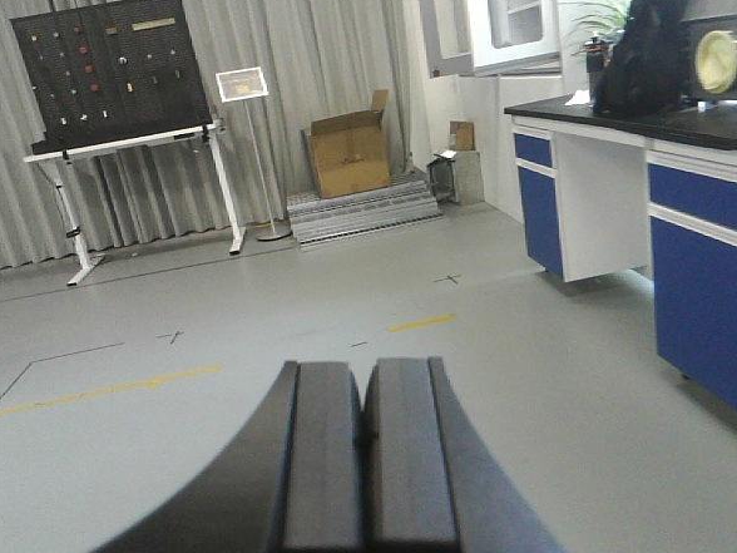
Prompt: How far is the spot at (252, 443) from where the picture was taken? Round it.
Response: Approximately 0.1 meters

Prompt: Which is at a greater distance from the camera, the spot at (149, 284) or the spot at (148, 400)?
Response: The spot at (149, 284)

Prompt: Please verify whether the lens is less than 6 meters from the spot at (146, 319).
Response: Yes

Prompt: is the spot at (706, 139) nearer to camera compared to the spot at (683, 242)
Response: Yes

